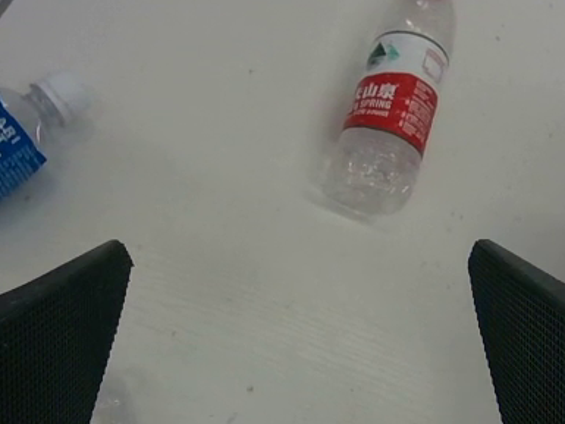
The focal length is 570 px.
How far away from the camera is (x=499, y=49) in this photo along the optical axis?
0.505 metres

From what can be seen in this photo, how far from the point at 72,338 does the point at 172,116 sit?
321 millimetres

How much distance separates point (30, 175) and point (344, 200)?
21.1cm

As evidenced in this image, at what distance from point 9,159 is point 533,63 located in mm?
438

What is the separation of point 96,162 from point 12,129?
2.73 inches

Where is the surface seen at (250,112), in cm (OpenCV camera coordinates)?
(-2.4, -7.7, 43.8)

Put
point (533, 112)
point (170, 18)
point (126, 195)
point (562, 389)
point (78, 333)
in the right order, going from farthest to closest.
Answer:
point (533, 112) → point (170, 18) → point (126, 195) → point (78, 333) → point (562, 389)

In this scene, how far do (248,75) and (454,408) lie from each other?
0.291 m

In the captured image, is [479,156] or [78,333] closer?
[78,333]

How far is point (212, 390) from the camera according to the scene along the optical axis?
1.242 ft

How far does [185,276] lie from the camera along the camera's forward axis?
0.396 metres

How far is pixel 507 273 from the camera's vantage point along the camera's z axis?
118 mm

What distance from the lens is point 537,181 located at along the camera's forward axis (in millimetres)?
474

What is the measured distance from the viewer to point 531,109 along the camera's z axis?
0.493 metres

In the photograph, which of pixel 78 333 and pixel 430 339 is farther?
pixel 430 339

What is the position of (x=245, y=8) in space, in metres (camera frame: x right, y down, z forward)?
(-0.030, -0.167, 0.463)

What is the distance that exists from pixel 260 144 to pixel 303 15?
125 mm

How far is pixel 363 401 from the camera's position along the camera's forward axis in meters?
0.395

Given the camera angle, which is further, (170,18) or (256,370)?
(170,18)

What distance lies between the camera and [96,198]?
39.8cm

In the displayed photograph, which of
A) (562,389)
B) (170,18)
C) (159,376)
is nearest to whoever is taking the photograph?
(562,389)

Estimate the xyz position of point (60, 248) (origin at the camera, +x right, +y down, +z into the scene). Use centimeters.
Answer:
(-14.4, 2.4, 38.5)

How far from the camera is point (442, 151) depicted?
0.463 m
